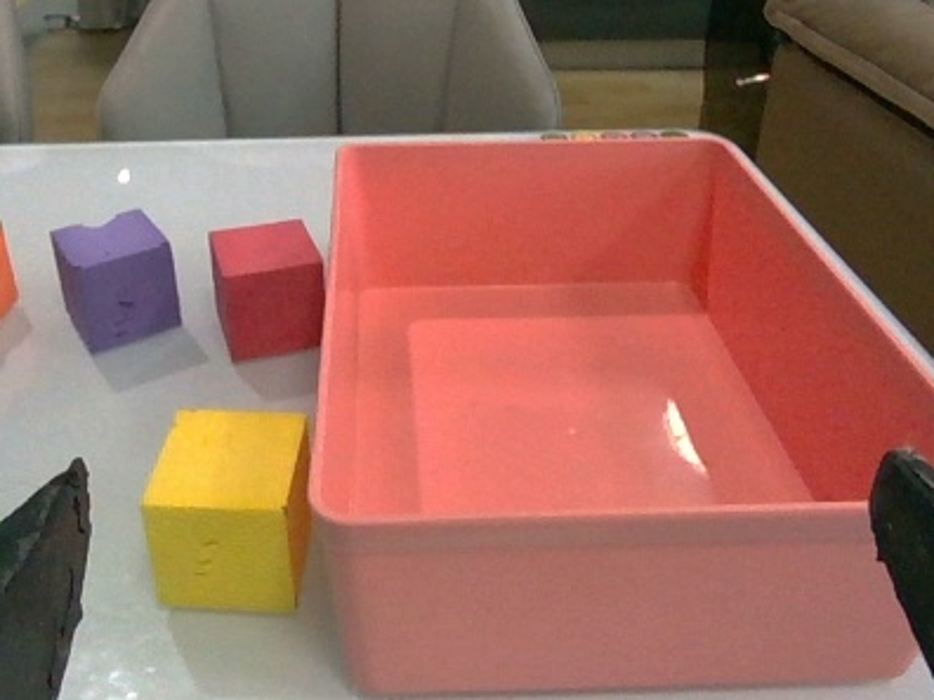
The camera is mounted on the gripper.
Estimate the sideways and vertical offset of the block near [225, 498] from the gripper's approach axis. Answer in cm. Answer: 6.5 cm left, 20.0 cm down
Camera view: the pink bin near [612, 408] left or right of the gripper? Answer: right
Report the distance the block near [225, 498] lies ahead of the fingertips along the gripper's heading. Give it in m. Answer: 0.207 m
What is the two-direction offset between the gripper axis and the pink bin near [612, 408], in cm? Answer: 12.9 cm right, 26.0 cm down
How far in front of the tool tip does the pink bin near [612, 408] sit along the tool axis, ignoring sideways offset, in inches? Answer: 13.5 in
